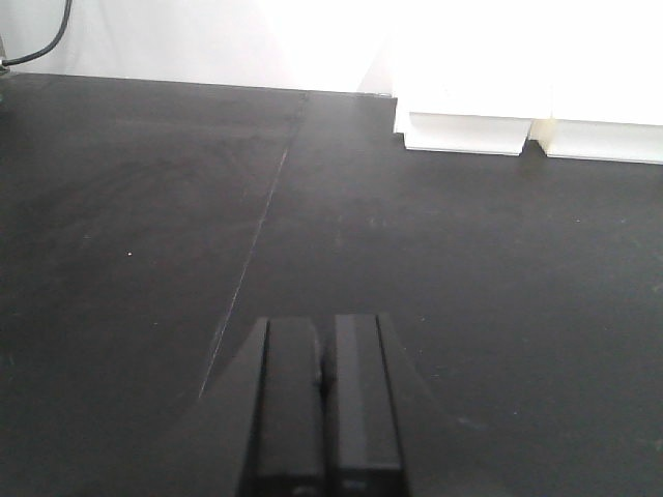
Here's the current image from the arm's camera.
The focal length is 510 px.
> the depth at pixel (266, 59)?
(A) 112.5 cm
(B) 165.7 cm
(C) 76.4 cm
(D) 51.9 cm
C
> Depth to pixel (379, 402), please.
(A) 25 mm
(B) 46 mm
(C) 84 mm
C
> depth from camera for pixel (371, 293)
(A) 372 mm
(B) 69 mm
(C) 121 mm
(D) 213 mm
A
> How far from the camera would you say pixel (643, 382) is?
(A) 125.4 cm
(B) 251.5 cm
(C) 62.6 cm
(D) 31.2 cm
D
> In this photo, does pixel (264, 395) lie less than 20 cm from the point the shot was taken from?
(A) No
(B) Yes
B
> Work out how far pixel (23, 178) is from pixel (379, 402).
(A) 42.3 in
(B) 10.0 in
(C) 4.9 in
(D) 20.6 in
D
